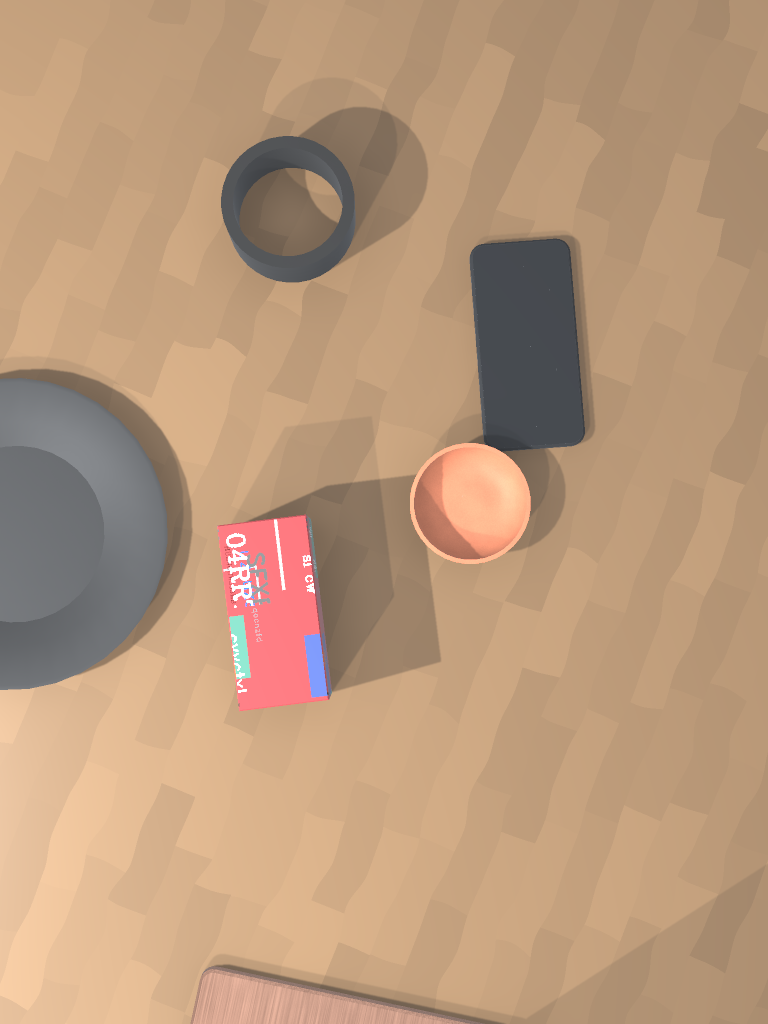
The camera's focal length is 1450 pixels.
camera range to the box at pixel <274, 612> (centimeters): 96.6
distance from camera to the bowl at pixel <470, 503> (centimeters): 103.8
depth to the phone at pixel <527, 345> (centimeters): 104.0
